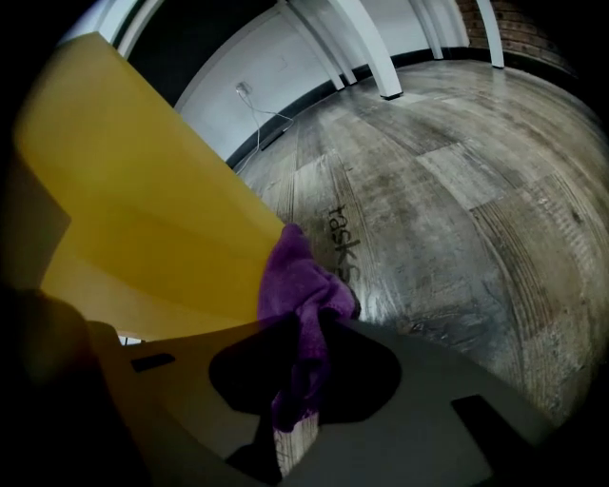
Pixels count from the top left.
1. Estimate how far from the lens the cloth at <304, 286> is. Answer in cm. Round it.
11 centimetres
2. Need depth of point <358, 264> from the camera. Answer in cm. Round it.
14 centimetres
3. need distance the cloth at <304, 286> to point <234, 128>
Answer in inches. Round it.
52 inches
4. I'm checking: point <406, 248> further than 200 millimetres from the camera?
No
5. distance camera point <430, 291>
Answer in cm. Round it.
9 centimetres
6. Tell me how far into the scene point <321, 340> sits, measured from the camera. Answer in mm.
94 millimetres
